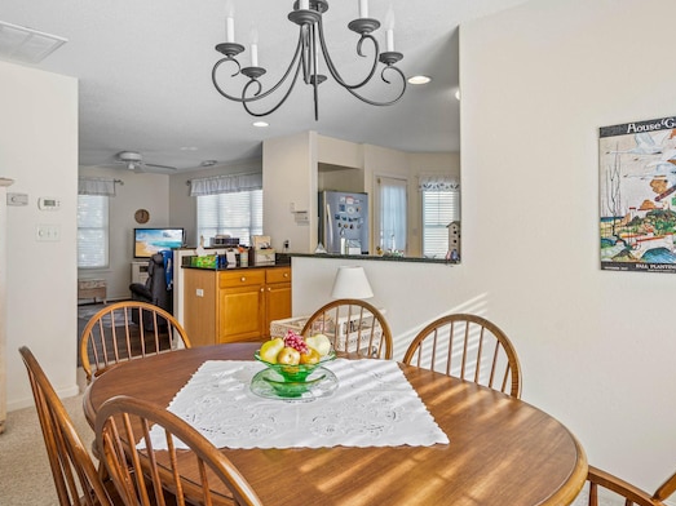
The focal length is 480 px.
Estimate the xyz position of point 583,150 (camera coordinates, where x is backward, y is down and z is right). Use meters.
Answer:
(-2.26, -0.47, 1.13)

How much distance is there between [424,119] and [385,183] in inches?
63.2

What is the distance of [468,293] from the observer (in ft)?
8.62

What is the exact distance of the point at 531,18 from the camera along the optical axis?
7.92 ft

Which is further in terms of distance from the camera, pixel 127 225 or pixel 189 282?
pixel 127 225

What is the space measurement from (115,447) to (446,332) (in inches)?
80.8

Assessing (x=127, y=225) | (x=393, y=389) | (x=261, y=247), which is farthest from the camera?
(x=127, y=225)

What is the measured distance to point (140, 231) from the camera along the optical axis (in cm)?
842

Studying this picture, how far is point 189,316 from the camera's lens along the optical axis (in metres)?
4.83

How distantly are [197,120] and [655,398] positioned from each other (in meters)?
4.30

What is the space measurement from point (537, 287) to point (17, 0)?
2.91 meters

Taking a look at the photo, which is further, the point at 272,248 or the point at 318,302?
the point at 272,248

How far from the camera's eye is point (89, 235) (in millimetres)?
8024

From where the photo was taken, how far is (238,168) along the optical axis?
299 inches

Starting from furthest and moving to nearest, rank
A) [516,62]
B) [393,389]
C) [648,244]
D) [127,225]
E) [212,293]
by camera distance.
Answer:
[127,225], [212,293], [516,62], [648,244], [393,389]

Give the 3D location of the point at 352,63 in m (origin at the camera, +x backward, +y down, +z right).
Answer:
(-3.24, -1.28, 0.09)

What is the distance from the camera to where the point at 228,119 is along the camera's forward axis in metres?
4.71

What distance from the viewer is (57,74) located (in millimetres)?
3330

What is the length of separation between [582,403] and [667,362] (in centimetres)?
41

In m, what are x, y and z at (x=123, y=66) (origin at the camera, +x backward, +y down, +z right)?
(-3.21, -1.27, -1.46)

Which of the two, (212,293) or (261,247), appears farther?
(261,247)

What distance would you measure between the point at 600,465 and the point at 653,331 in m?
0.68

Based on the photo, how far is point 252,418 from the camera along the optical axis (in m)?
1.24
